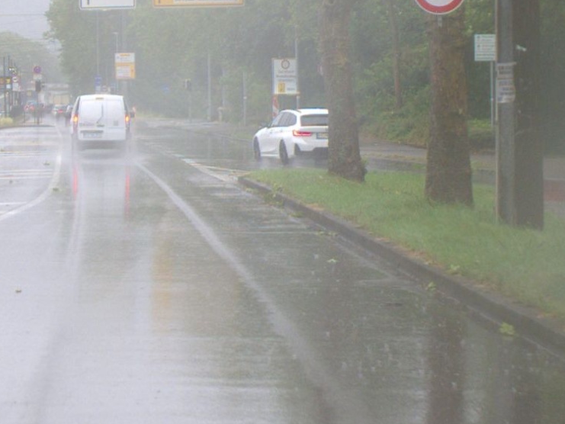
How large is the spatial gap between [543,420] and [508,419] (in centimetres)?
37

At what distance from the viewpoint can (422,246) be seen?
92.9ft

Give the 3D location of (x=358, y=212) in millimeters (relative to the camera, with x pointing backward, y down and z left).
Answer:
(-32736, 9, -953)

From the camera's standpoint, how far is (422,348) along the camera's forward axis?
28203mm

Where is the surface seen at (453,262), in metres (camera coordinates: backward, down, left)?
(-22.86, 0.44, -1.48)

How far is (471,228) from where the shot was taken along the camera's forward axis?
26.8m

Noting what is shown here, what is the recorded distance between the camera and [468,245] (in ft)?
76.9

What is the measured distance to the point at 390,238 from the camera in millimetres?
27862

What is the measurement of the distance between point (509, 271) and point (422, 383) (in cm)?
798

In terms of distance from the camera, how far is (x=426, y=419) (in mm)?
28174

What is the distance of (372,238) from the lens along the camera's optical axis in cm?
2885

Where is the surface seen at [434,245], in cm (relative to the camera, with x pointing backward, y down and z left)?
(-2465, 31, -143)

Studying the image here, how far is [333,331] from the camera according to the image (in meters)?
28.3

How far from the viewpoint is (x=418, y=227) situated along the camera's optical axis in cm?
2677
